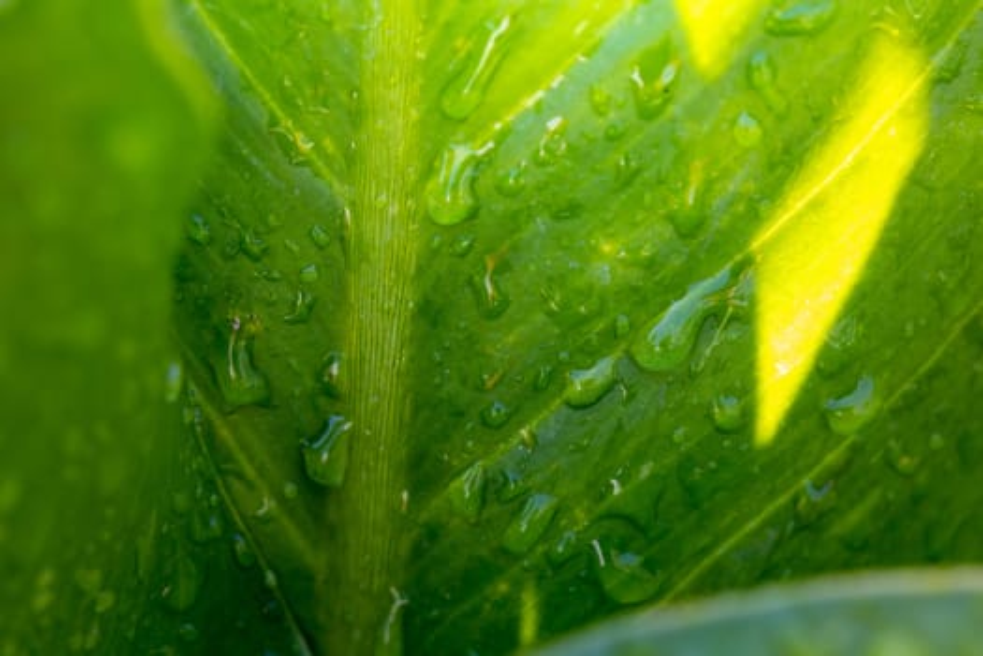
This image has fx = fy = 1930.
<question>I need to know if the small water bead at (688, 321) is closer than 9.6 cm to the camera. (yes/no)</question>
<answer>no</answer>
